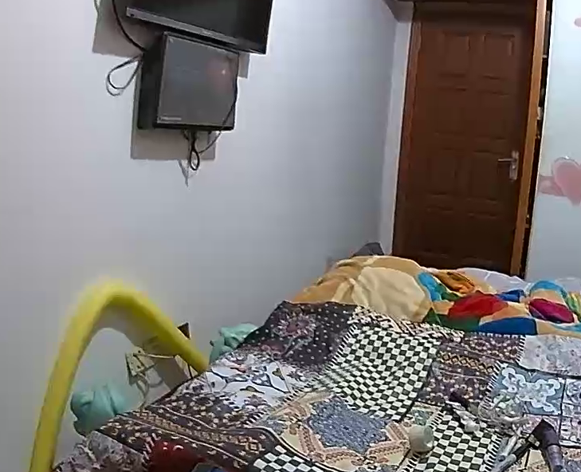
nearer the camera? point (x=267, y=155) or point (x=392, y=312)
1) point (x=267, y=155) 2) point (x=392, y=312)
Answer:
2
Is the separation between point (x=339, y=76) and the camera under 2 m?
1) No 2) Yes
Answer:
1
Find the depth of point (x=312, y=120).
1) 3.83 m 2) 2.42 m
Answer:
2
Depth of point (x=127, y=377) from the viewer?
1) 1.48 m 2) 0.16 m 3) 0.33 m 4) 0.70 m
Answer:
1
Give me the depth of point (x=474, y=189).
1) 3.08 m 2) 6.35 m
Answer:
1
